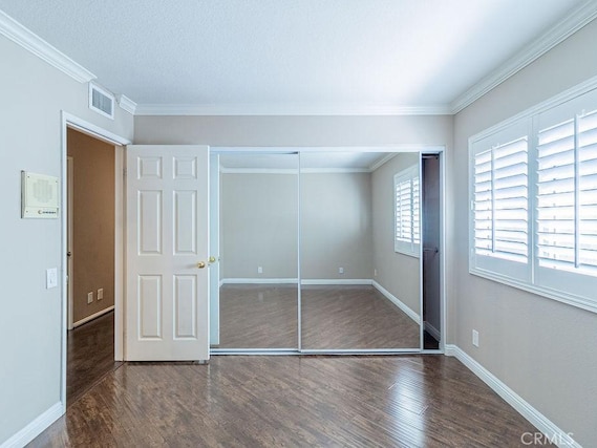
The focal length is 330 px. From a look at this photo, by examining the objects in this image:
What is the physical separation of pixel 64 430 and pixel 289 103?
329 cm

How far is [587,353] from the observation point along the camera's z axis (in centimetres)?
187

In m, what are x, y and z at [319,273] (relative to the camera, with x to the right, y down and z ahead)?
(0.25, 0.58, 3.86)

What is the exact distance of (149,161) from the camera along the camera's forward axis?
11.0 ft

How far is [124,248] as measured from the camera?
3.37 m

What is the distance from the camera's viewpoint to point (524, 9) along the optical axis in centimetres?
189

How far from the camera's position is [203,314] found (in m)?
3.35

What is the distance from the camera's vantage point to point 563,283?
2025 millimetres

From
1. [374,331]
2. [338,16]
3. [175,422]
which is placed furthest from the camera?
[374,331]

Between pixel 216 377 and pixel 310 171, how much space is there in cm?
231

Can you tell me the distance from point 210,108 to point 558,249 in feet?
10.7

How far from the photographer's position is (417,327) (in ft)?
12.0

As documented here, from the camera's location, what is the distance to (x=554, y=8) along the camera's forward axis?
74.3 inches

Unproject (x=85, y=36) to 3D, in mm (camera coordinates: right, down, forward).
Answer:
(-1402, -1237, 2174)

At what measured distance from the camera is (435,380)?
9.63 ft

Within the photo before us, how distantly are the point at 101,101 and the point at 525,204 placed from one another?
141 inches

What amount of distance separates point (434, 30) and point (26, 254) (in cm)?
301

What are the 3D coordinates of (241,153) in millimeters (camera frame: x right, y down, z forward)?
(-621, -771, 3618)

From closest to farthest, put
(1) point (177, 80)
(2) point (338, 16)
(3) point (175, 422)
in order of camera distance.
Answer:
(2) point (338, 16), (3) point (175, 422), (1) point (177, 80)

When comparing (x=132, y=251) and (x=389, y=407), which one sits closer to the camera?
(x=389, y=407)

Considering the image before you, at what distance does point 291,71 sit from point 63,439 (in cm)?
309

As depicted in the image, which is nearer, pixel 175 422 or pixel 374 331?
pixel 175 422
